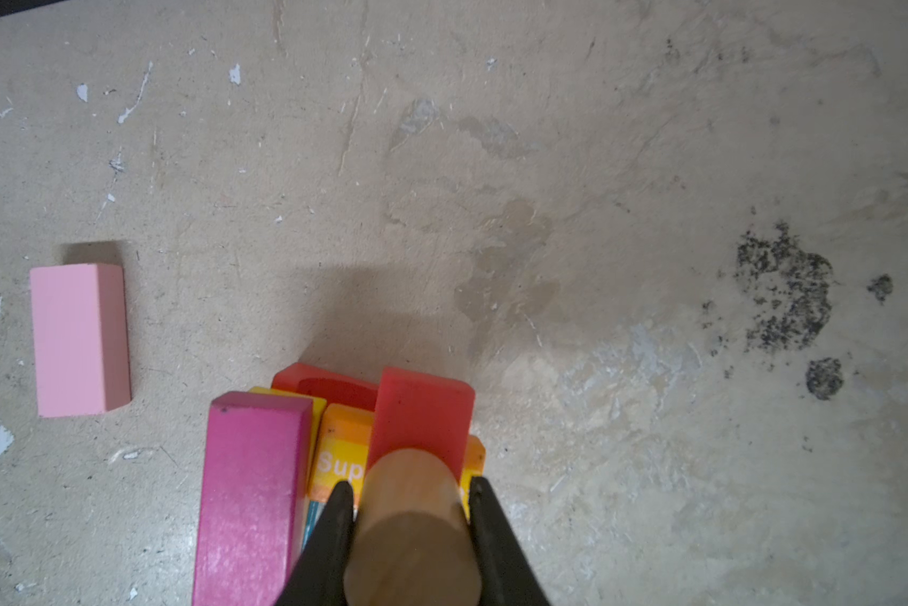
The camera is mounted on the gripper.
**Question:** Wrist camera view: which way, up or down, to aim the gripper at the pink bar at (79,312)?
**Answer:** up

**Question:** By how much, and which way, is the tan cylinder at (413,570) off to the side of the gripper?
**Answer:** 3 mm to the right

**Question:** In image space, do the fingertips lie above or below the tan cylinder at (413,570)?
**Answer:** above

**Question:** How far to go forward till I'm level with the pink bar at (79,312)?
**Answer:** 74 mm

